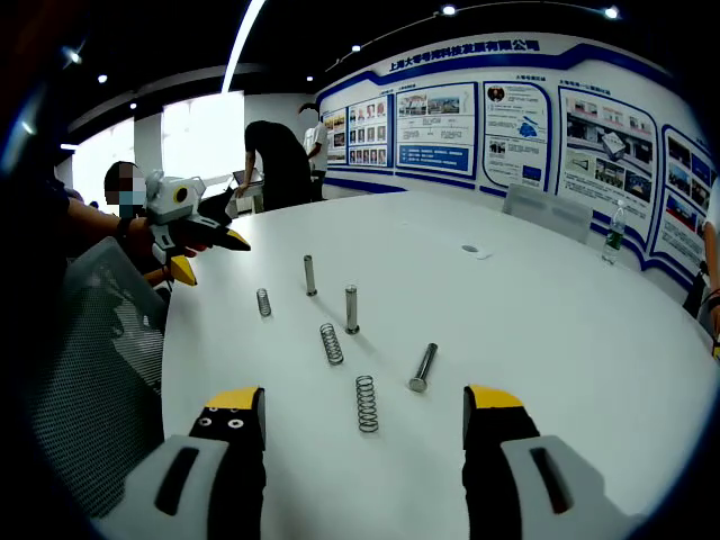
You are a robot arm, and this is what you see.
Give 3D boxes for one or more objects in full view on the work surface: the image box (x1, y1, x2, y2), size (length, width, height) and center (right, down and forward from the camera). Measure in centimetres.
1. metal pin: [408, 343, 438, 393]; [5.6, 1.5, 1.5]; [6.3, 9.3, 21.0] cm

